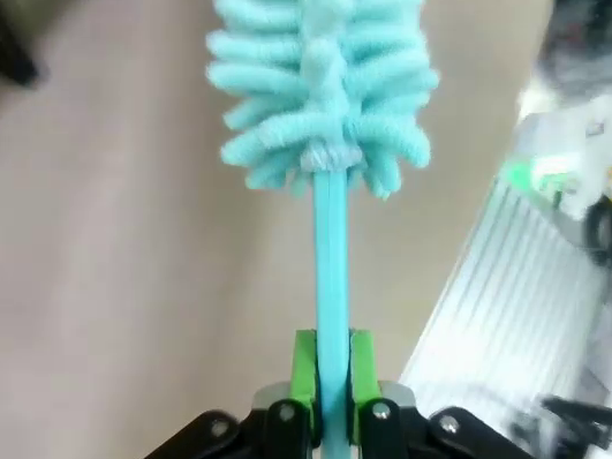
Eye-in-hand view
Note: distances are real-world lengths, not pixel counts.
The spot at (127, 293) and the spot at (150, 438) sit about 12 cm from each other.
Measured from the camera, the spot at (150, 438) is 30 cm away.
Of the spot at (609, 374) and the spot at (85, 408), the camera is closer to the spot at (85, 408).
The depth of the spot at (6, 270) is 28 cm.
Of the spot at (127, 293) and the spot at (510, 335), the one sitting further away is the spot at (510, 335).
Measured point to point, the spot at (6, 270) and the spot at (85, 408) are 13 cm apart.
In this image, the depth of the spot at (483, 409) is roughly 58 cm.
